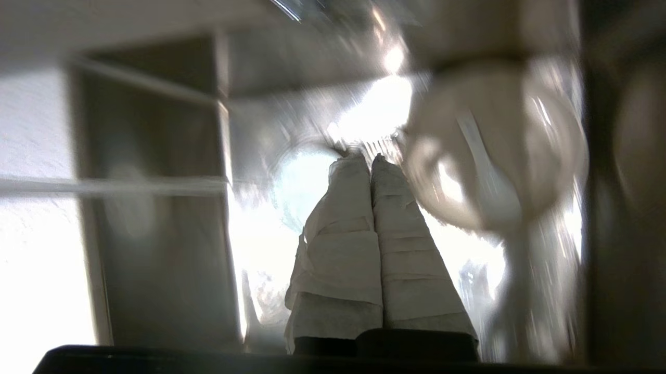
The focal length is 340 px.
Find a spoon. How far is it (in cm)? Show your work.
Pixel: (496, 194)
Endpoints: (467, 111), (506, 225)
Span in pixels = sqrt((506 - 467)^2 + (225 - 111)^2) = 120 px
Real span: about 14.8 cm
Distance = focal length * real span / span in pixels = 340 * 14.8 / 120 = 41.9 cm
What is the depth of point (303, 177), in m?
0.468
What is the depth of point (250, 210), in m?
0.518
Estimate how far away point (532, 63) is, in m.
0.379
